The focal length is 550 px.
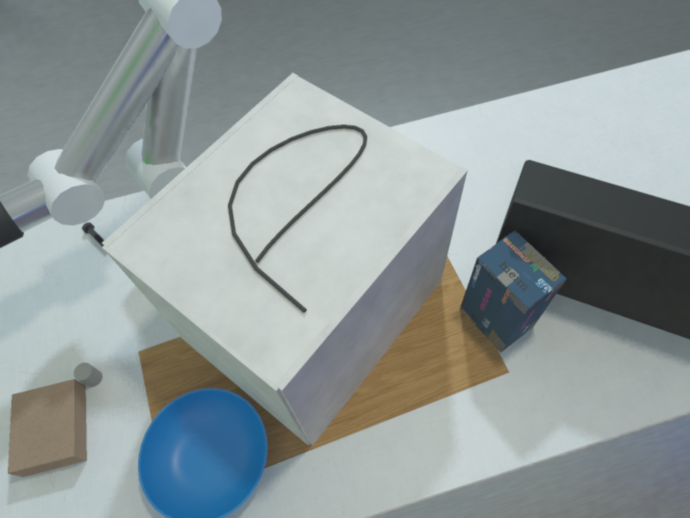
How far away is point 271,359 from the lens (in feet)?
1.674

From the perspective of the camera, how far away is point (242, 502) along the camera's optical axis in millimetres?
671

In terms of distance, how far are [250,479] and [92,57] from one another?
7.850 ft

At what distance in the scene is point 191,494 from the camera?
27.92 inches

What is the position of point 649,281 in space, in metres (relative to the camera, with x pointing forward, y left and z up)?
(0.689, -0.383, -0.029)

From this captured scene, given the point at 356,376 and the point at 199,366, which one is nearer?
the point at 356,376

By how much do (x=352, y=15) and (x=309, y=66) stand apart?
37.5 cm

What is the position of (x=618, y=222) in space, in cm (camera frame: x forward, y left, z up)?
(86.7, -43.3, 5.8)

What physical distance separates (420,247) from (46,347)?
1.940 feet

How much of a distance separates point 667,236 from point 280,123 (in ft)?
2.044

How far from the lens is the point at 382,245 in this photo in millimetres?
563

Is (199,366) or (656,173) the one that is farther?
(656,173)

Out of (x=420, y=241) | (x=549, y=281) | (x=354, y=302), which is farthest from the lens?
(x=549, y=281)

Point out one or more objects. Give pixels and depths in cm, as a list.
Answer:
- bowl (203, 455): 73.4 cm
- laptop (605, 251): 67.0 cm
- box (510, 290): 65.9 cm

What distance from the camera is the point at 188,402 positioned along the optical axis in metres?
0.745

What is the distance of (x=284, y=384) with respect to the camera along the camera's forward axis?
0.498 metres

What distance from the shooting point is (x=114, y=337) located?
828 mm

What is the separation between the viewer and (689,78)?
40.15 inches
